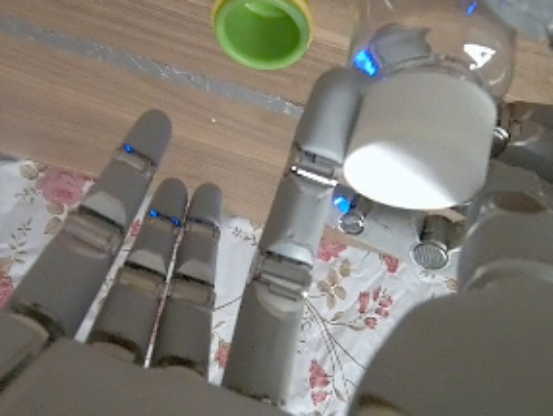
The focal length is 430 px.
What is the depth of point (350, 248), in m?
0.628
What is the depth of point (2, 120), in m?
0.459
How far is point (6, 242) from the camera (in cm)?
55.1
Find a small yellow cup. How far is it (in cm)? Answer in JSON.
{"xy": [260, 12], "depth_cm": 22.8}
